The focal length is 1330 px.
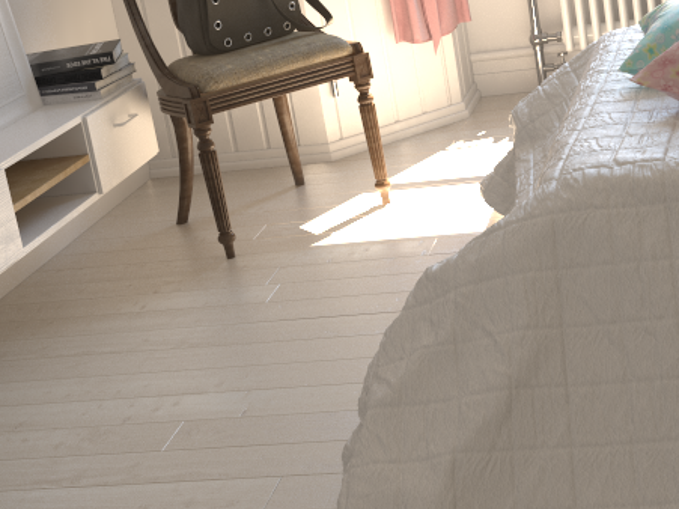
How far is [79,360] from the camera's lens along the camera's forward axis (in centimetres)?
296

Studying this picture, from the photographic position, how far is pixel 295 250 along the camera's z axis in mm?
3394

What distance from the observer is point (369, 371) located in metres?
2.01

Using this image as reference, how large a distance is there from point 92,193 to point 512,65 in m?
1.82

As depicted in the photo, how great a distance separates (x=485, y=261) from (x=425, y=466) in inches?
11.6

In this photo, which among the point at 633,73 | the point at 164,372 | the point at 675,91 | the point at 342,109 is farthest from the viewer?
the point at 342,109

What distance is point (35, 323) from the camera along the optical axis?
3.23m

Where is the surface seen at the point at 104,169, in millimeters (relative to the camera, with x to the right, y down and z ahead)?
(-563, -210, 3292)

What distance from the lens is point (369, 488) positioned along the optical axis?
1.81 m

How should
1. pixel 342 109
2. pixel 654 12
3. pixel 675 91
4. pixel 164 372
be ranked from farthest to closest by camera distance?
pixel 342 109 > pixel 164 372 > pixel 654 12 > pixel 675 91

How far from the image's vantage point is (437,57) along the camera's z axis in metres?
4.28

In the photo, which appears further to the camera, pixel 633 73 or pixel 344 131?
pixel 344 131

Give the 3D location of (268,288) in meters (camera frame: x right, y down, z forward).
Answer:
(-0.16, 0.08, 3.17)

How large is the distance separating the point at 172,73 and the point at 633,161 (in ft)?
5.93

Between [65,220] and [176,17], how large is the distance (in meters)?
0.81

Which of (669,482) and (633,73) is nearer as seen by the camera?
(669,482)

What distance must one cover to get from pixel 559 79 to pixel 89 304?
4.09 feet

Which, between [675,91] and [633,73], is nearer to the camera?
[675,91]

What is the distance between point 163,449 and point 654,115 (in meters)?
1.06

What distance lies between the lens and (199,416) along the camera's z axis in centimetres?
259

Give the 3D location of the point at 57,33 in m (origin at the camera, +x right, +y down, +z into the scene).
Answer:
(-0.79, -0.63, 3.82)

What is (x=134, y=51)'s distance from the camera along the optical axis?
419cm

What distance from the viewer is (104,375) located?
112 inches
